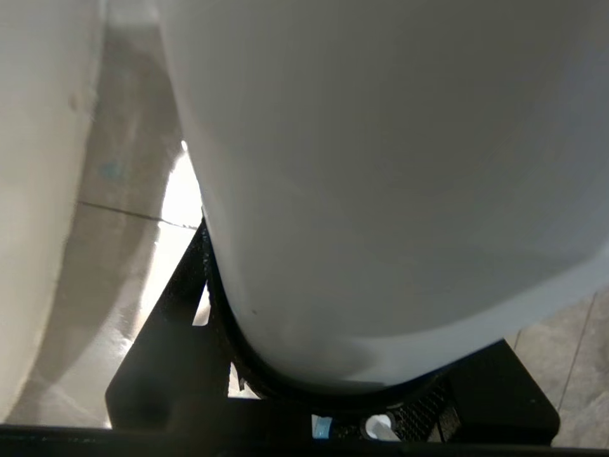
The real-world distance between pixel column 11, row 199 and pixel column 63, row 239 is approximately 7.8 cm.
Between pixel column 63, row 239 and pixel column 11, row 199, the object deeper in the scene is pixel column 63, row 239.
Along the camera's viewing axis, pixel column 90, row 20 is 39.5 cm out.
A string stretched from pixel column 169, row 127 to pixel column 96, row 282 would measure 18.1 cm.
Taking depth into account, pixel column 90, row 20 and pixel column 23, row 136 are 14.5 cm apart.
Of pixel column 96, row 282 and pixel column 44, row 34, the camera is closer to pixel column 44, row 34.
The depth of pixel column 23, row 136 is 33.9 cm.
